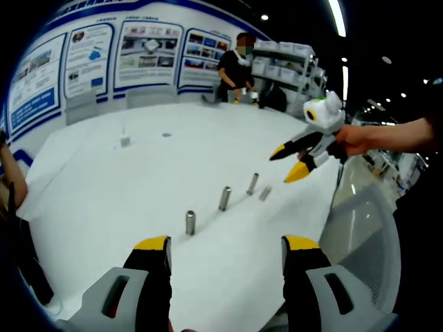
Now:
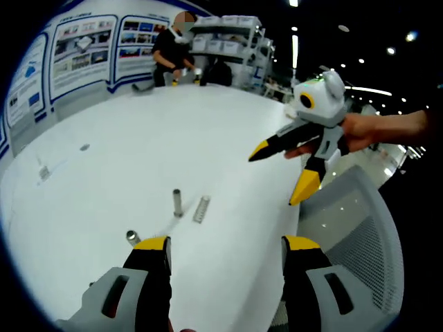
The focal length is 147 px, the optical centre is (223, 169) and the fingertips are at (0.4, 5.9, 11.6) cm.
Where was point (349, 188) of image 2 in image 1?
[365, 199]
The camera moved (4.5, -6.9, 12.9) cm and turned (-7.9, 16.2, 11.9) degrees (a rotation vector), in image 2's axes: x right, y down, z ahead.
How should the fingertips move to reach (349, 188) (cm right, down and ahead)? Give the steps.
Same point in image 1: (365, 199)
Lens distortion: too large to triangulate
Depth ≈ 20.8 cm
Right of the camera ≈ 24.5 cm
Down from the camera ≈ 3.7 cm
From the fingertips = (right, down, depth) − fingertips = (24.5, 3.7, 20.8) − (0.4, 5.9, 11.6) = (24.1, -2.2, 9.2) cm
Would closing now pinch that exact spot? no
